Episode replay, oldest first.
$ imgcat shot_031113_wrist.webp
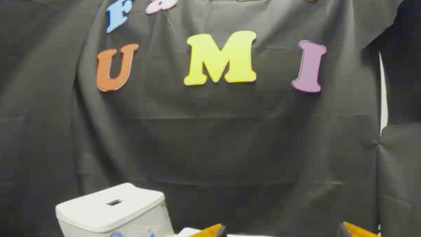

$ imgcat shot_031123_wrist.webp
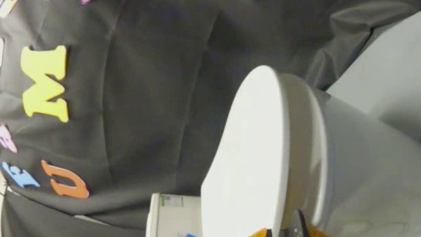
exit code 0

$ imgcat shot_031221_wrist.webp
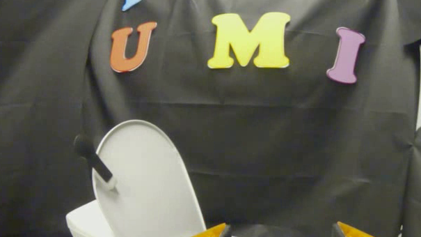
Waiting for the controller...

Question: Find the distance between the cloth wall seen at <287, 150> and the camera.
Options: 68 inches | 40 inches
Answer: 40 inches

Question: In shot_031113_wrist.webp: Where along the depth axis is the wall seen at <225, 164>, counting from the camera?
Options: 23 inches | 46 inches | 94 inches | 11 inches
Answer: 46 inches

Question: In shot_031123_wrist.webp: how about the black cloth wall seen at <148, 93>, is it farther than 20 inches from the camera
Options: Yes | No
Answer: Yes

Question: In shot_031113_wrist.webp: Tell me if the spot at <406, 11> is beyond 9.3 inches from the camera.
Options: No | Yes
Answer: Yes

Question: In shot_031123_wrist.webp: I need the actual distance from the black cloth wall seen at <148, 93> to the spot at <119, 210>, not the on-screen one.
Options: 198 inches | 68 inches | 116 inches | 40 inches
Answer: 40 inches

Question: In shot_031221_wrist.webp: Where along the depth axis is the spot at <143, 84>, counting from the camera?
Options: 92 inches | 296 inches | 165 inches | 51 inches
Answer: 51 inches

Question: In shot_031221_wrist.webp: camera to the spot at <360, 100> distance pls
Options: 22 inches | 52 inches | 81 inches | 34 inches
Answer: 34 inches

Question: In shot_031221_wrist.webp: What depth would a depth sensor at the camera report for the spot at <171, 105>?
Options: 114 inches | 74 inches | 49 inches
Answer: 49 inches

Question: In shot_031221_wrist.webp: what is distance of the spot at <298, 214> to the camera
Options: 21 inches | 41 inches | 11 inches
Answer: 41 inches

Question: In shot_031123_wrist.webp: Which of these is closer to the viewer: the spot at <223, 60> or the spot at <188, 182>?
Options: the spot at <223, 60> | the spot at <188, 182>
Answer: the spot at <223, 60>

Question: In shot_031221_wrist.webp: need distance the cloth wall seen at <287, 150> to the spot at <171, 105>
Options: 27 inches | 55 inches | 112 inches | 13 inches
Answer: 27 inches

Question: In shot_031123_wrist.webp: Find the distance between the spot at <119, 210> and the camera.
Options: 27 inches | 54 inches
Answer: 54 inches

